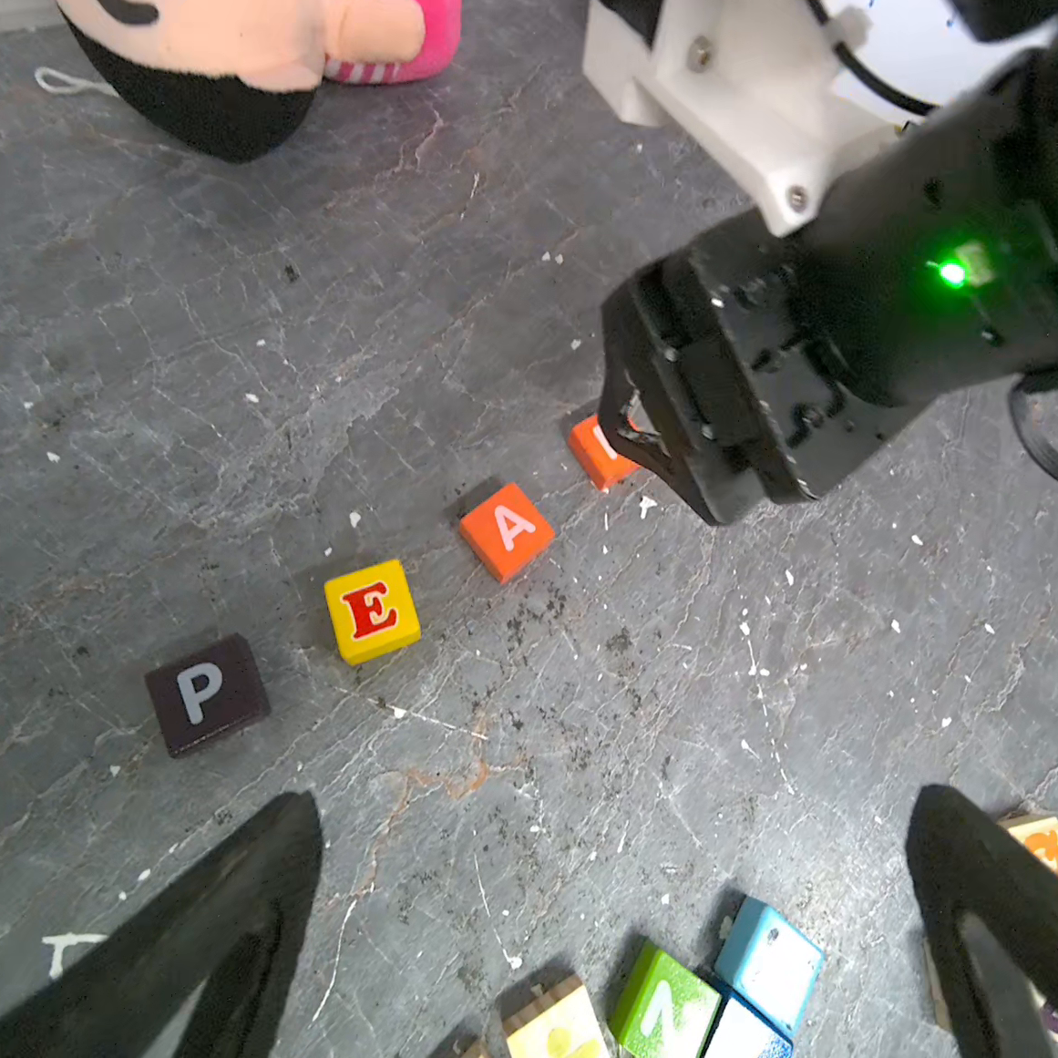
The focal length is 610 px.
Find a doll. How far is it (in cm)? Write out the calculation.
Pixel: (254, 39)
Edge pixels: (91, 63), (448, 63)
Span in the image = 448 − 91 = 357 px
True span ≈ 16.2 cm
Depth = focal length × true span ÷ span in the image = 610 × 16.2 ÷ 357 = 27.7 cm
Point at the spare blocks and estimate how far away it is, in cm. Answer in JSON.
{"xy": [669, 1006], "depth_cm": 21.6}
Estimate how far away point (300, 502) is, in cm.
25.9
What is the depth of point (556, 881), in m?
0.233
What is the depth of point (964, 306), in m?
0.117
